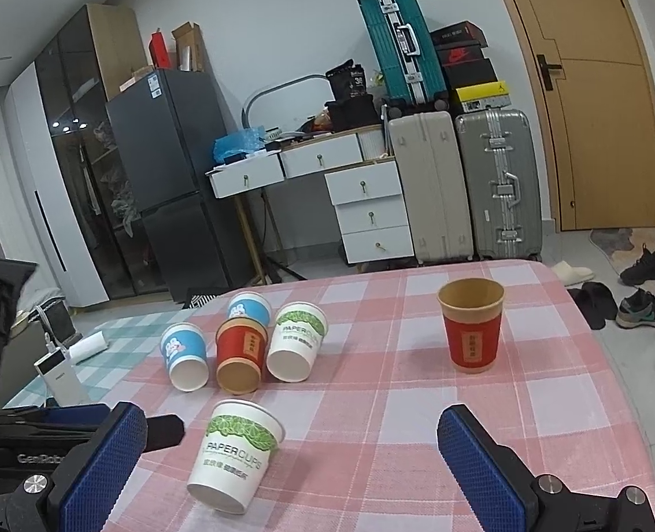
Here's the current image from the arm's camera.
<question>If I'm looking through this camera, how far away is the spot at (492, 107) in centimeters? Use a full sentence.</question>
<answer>The spot at (492, 107) lies at roughly 149 centimetres from the camera.</answer>
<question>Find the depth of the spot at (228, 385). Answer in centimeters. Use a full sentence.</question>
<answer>Seen from the camera, the spot at (228, 385) lies at a depth of 41 centimetres.</answer>
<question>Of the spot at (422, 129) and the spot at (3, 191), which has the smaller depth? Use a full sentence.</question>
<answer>Of the spot at (3, 191) and the spot at (422, 129), the one nearer the lens is the spot at (422, 129).</answer>
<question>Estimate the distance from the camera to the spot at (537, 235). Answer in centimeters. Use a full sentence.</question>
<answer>The distance between the lens and the spot at (537, 235) is 151 centimetres.</answer>
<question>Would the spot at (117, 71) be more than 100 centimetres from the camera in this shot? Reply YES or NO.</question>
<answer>YES</answer>
